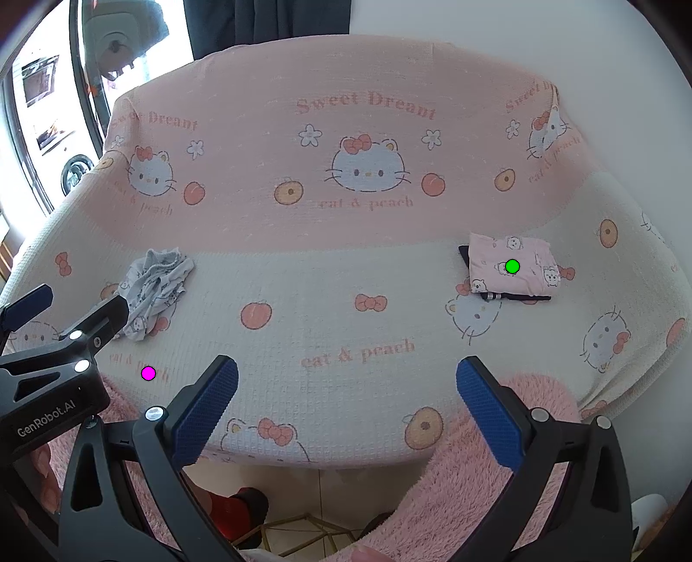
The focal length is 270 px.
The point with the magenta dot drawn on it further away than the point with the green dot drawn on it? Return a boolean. False
